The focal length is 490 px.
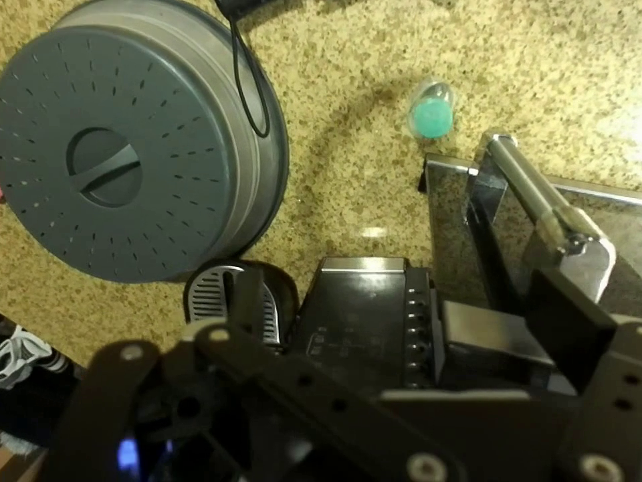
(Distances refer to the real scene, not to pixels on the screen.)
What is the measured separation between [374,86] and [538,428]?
0.36m

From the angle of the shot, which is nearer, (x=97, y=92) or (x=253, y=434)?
(x=253, y=434)

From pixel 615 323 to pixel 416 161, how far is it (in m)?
0.32

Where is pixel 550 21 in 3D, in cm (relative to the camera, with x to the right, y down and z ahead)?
(17.1, -16.4, 37.1)

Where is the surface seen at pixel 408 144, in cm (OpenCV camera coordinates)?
(7.5, -8.3, 42.4)

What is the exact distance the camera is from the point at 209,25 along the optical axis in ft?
1.32

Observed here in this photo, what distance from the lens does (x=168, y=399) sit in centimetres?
11.0

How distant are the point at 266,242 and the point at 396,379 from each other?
0.23m

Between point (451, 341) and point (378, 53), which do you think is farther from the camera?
point (378, 53)

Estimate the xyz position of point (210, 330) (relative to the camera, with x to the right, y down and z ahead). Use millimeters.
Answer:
(-26, 21, 116)

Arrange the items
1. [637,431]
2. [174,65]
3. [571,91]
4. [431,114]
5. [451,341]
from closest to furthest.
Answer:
[637,431], [451,341], [431,114], [174,65], [571,91]

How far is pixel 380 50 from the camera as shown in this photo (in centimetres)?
39.9

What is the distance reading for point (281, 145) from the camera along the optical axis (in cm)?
43.3

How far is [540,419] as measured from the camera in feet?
0.30

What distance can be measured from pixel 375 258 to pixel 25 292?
1.351ft

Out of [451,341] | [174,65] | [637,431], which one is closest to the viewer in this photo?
[637,431]

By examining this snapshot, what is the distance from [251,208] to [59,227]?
167 mm

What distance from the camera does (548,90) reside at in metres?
0.39

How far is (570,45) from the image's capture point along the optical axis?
1.232 ft

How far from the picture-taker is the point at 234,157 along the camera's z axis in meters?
0.38

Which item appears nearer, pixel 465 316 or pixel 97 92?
pixel 465 316

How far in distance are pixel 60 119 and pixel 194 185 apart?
0.384 ft

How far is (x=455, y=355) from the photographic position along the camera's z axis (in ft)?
0.54
